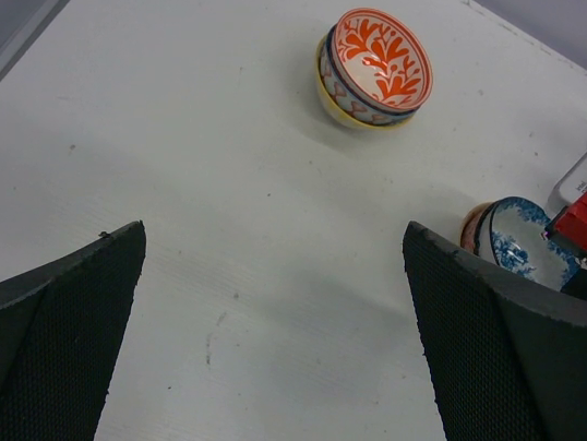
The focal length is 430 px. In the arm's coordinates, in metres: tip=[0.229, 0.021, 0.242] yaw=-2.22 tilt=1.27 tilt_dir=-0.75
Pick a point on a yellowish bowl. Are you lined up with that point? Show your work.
Yellowish bowl: pixel (337, 114)
Spot straight below the gripper: (190, 320)
Offset right in the image ≈ 0.118 m
Offset up in the image ≈ 0.194 m
Image right, in the arm's axes = (cos(yaw), sin(yaw)) = (cos(-2.22), sin(-2.22)) = (-0.605, -0.797)
Image up, in the arm's axes = (-sin(yaw), cos(yaw)) = (0.797, -0.605)
Move = offset right × image right + offset up × image up = 0.118 × (-0.605, -0.797) + 0.194 × (0.797, -0.605) = (0.083, -0.211) m
New position = tip + move = (0.229, 0.021) + (0.083, -0.211) = (0.312, -0.190) m
Distance to move = √(0.083² + (-0.211)²) = 0.227 m
Lined up (within 0.02 m)? 0.227 ≥ 0.02, so no
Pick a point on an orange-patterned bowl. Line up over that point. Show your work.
Orange-patterned bowl: pixel (381, 61)
Spot straight below the gripper: (190, 320)
Offset right in the image ≈ 0.170 m
Offset up in the image ≈ 0.269 m
Image right, in the arm's axes = (cos(yaw), sin(yaw)) = (cos(-2.22), sin(-2.22)) = (-0.605, -0.797)
Image up, in the arm's axes = (-sin(yaw), cos(yaw)) = (0.797, -0.605)
Move = offset right × image right + offset up × image up = 0.170 × (-0.605, -0.797) + 0.269 × (0.797, -0.605) = (0.112, -0.298) m
New position = tip + move = (0.229, 0.021) + (0.112, -0.298) = (0.341, -0.277) m
Distance to move = √(0.112² + (-0.298)²) = 0.318 m
Lined up to begin with (within 0.02 m)? 0.318 ≥ 0.02, so no
